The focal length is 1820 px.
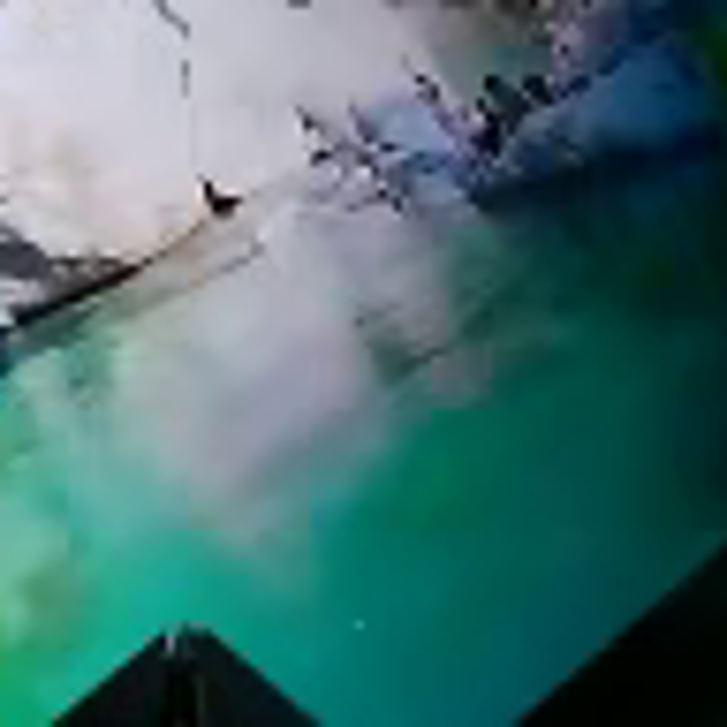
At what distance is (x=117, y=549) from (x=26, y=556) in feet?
0.10

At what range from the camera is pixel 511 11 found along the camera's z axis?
2.166 feet

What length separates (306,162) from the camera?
1.953 feet

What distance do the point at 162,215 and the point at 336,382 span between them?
77 millimetres

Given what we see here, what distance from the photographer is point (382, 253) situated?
603 millimetres

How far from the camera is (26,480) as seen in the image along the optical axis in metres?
0.51

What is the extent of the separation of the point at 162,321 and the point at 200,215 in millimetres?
39

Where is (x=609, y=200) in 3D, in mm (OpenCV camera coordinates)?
(86, -57, 663)

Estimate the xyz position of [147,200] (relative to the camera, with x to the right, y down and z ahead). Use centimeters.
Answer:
(-6.6, -5.0, 55.8)

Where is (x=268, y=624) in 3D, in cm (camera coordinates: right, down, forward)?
(-2.8, 7.8, 54.3)

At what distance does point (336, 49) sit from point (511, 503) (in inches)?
6.35

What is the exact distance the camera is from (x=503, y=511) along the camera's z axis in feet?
1.98

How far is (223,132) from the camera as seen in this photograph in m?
0.58

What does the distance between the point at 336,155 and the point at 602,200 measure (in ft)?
0.36

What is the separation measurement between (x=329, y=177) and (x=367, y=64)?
0.05m

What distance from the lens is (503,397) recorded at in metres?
0.61

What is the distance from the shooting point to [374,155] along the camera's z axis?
0.61 meters

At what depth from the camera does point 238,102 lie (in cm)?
58.6
